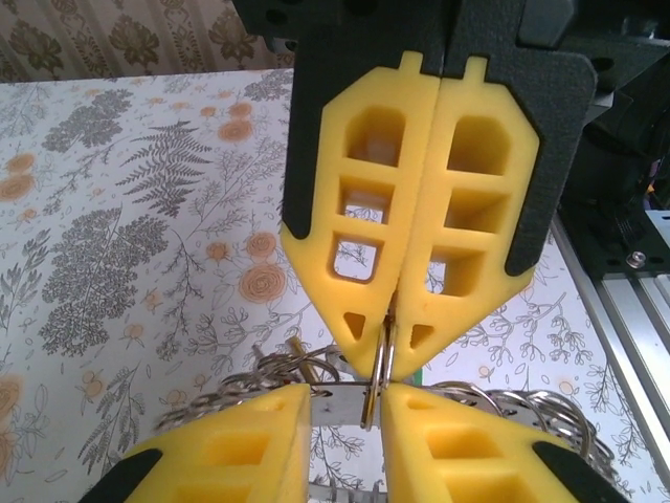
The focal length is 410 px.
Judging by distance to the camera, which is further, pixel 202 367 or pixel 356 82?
pixel 202 367

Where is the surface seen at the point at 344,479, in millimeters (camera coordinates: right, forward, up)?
(4, 249, -140)

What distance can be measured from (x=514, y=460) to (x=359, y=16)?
0.260ft

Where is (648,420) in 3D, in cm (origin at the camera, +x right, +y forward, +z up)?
(20.1, 26.2, -10.9)

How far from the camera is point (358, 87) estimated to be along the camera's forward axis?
7.6cm

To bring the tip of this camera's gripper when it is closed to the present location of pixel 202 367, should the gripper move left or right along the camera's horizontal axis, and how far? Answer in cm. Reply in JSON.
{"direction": "left", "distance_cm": 10.1}

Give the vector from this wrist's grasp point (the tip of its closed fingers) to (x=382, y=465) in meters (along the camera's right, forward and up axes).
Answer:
(0.026, 0.159, -0.098)

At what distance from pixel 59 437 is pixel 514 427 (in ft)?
1.02

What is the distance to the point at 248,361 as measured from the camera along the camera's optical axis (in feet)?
0.98

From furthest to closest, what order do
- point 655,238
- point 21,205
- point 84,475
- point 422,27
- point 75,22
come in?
point 75,22, point 21,205, point 655,238, point 84,475, point 422,27

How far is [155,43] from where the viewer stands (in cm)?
57.4

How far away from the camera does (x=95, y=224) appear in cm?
38.9

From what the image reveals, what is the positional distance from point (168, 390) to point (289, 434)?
0.833ft

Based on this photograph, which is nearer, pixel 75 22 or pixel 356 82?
pixel 356 82

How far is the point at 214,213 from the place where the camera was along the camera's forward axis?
392 millimetres

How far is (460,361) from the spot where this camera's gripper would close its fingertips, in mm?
221

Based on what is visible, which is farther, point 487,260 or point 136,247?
point 136,247

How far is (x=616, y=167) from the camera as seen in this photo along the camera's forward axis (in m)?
0.33

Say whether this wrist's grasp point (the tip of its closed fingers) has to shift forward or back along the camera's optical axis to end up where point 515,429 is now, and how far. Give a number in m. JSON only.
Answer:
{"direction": "back", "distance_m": 0.025}

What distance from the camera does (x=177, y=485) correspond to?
0.193ft

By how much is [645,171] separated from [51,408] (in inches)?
19.37

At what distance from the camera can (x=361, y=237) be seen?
8.3cm

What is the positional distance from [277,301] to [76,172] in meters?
0.29

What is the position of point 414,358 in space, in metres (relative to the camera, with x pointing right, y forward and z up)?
(0.016, 0.089, -0.023)

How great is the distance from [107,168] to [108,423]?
0.923 ft

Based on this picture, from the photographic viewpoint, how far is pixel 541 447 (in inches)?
2.48

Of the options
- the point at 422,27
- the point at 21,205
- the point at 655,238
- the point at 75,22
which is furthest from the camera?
the point at 75,22
